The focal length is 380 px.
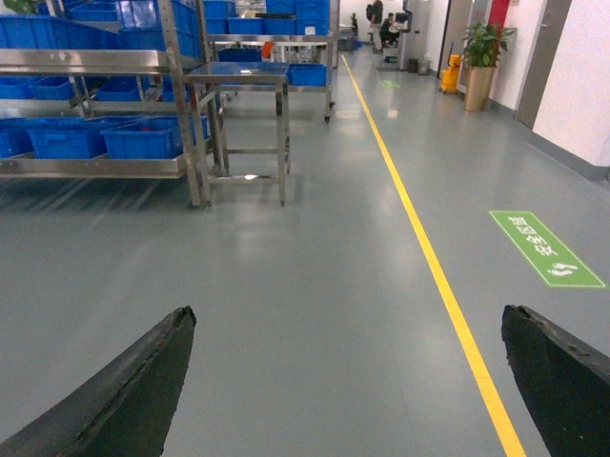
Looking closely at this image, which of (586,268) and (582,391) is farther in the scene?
(586,268)

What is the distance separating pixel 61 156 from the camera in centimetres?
212.5

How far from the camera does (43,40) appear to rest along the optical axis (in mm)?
1837

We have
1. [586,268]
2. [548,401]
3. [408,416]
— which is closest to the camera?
[548,401]

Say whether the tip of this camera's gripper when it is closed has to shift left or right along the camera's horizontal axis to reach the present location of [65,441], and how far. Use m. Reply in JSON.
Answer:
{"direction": "left", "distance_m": 0.047}

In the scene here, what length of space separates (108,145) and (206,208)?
0.640m

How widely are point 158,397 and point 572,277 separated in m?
2.126

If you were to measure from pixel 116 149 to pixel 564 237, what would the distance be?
2.512 meters

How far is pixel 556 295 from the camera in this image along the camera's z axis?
5.495 ft

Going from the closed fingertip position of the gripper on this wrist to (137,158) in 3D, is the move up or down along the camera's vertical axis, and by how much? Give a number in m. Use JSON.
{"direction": "up", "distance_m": 0.457}

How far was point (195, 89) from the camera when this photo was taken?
2064 mm

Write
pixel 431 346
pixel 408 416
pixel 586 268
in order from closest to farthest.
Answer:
pixel 408 416
pixel 431 346
pixel 586 268

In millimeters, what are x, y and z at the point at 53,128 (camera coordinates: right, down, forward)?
(-1487, -632, 2197)

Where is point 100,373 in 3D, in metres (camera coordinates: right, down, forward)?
(-0.040, 0.026, 0.072)

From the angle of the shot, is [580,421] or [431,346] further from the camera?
[431,346]

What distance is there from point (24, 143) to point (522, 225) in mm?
2962

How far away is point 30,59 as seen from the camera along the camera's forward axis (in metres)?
1.805

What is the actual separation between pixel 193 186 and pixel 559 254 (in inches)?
80.99

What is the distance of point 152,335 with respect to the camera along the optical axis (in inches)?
3.36

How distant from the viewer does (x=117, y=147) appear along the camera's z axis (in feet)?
6.802

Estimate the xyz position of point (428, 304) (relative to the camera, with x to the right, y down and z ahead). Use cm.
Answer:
(49.2, 28.4, 162.1)

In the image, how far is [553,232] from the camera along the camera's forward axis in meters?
2.173

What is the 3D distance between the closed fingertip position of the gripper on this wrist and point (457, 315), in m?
1.594

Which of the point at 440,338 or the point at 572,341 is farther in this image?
the point at 440,338

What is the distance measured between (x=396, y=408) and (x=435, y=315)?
49.3 cm

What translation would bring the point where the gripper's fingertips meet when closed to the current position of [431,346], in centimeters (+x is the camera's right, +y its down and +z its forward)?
(43.1, 38.0, 131.2)

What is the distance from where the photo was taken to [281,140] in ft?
7.215
